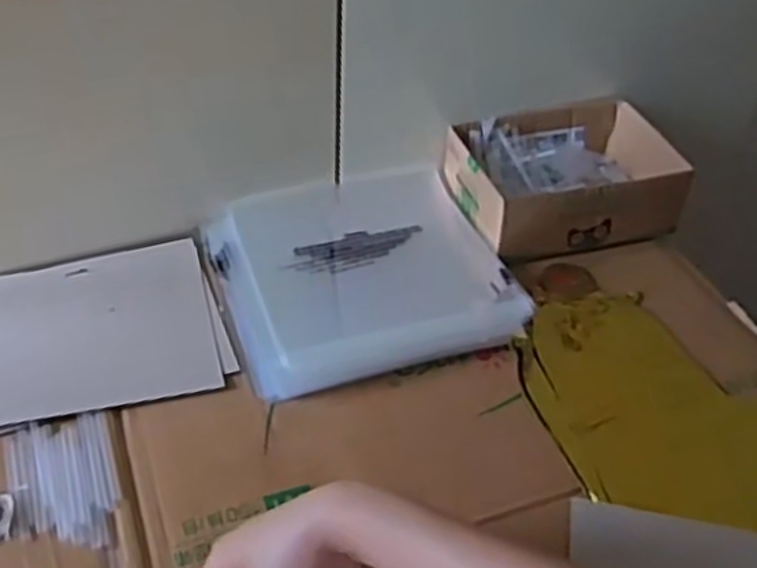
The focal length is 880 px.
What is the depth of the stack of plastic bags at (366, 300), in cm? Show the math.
Opposite edges: (242, 367), (528, 295)
Physical span: about 25.0 cm
Span in the image = sqrt((528 - 242)^2 + (367 - 295)^2) = 295 px
Distance = focal length * physical span / span in the image = 880 * 25.0 / 295 = 74.6 cm
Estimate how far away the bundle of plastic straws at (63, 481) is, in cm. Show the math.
Opposite edges: (87, 413), (88, 549)
Physical span: about 9.1 cm
Span in the image = sqrt((88 - 87)^2 + (549 - 413)^2) = 136 px
Distance = focal length * physical span / span in the image = 880 * 9.1 / 136 = 58.9 cm
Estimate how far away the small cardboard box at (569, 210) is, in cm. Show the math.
Opposite edges: (454, 202), (688, 161)
Physical span: about 21.4 cm
Span in the image = sqrt((688 - 454)^2 + (202 - 161)^2) = 238 px
Distance = focal length * physical span / span in the image = 880 * 21.4 / 238 = 79.1 cm
